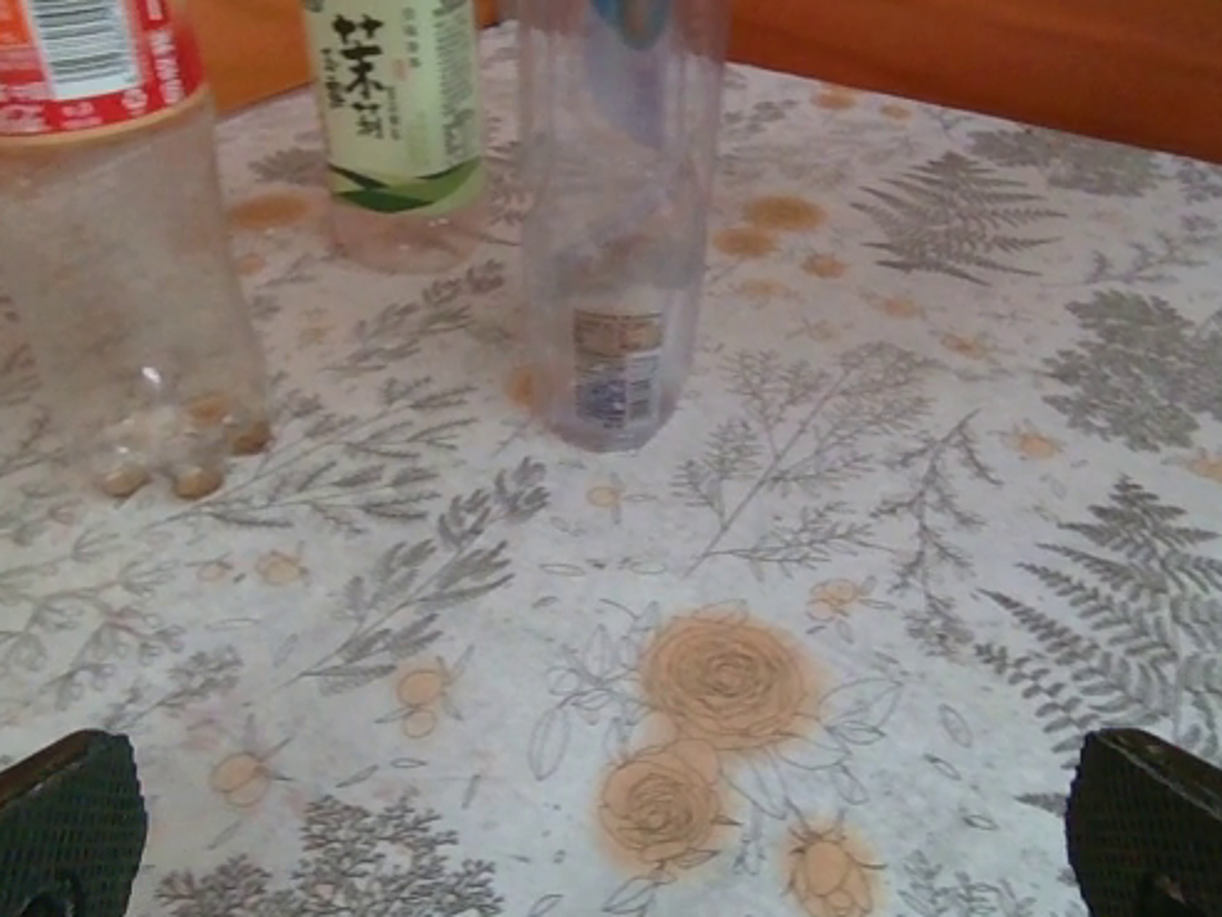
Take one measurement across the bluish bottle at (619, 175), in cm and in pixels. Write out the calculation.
Real size ≈ 5.7 cm
Edges: (520, 172), (714, 179)
Size in the image = √((714 − 520)² + (179 − 172)²) = 194 px
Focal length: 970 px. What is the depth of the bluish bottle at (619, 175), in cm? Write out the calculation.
Distance = focal length × real size / size in the image = 970 × 5.7 / 194 = 28.5 cm
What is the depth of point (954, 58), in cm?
62.1
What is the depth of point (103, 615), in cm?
26.4
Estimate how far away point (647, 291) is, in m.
0.291
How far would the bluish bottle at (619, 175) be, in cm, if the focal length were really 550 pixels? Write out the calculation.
Distance = focal length × real size / size in the image = 550 × 5.7 / 194 = 16.2 cm
